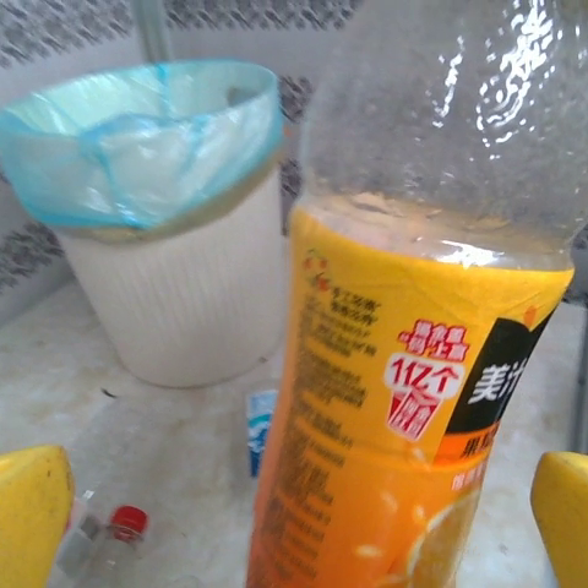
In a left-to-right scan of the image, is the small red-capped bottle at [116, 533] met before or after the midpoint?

before

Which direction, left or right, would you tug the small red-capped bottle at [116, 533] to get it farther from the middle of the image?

left

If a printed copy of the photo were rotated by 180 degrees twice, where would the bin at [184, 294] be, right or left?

left

